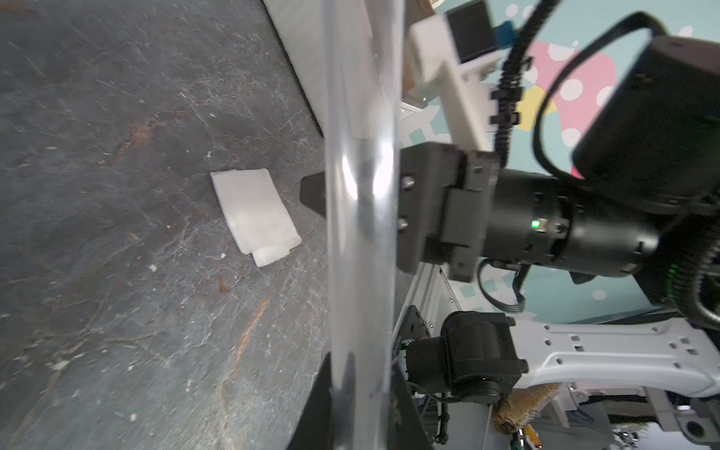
Prompt: From where this photo was taken, how far away is the spot at column 450, row 377, in m? Round it.
Response: about 0.34 m

Prompt: Taking the spot at column 192, row 183 as the closer one, how much farther is the spot at column 561, row 50, in m? Round it.
Response: about 0.21 m

Prompt: Which is further off, the spot at column 50, row 230 or the spot at column 173, row 292?
Response: the spot at column 173, row 292

Prompt: Please determine how far apart the spot at column 450, row 377 and the spot at column 173, row 292 are. (in m) Round it.
Response: about 0.30 m

Prompt: I'd like to know which is nearer the camera: the spot at column 441, row 64 or the spot at column 330, row 445.
Response: the spot at column 330, row 445

Prompt: Could you work out the distance between the spot at column 192, row 183 and the spot at column 441, row 64, in m? Round it.
Response: about 0.22 m

